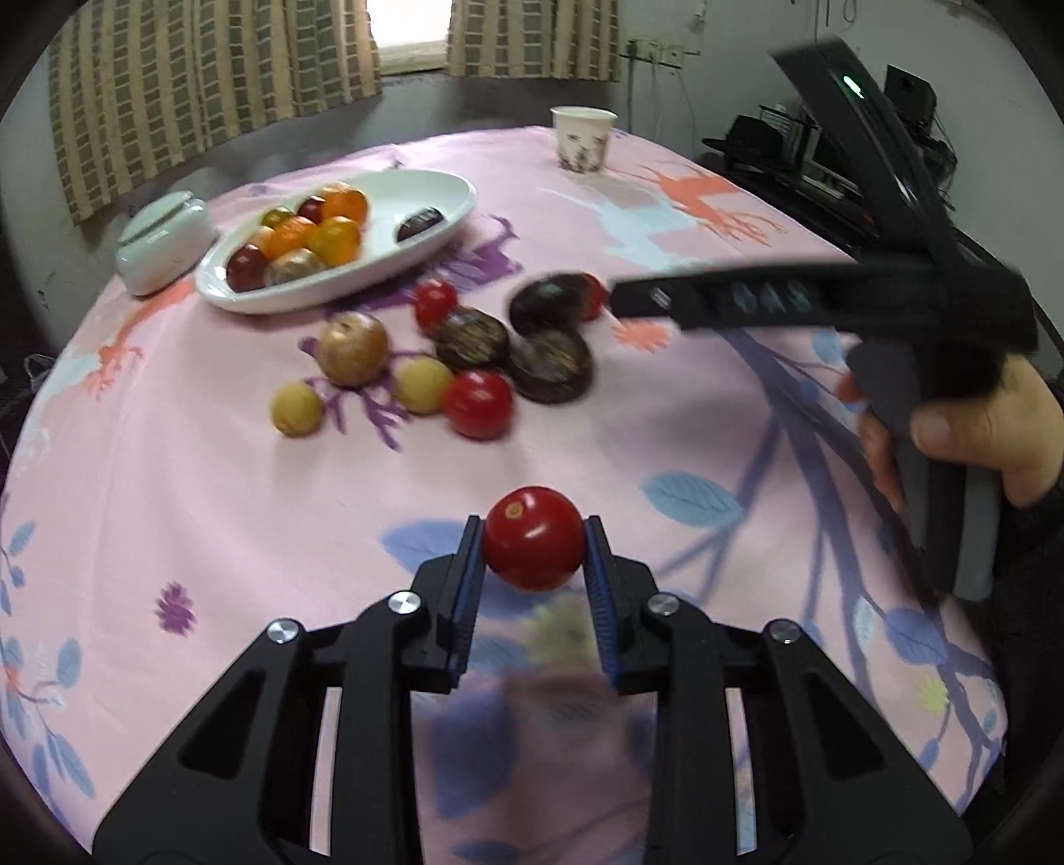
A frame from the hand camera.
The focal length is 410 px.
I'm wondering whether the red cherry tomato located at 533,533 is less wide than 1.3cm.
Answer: No.
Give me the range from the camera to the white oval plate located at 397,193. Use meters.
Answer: 0.360m.
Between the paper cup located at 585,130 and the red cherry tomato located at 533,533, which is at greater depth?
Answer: The paper cup.
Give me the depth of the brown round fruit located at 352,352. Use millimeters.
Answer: 184mm.
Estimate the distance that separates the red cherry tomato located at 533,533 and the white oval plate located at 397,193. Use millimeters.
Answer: 395mm.
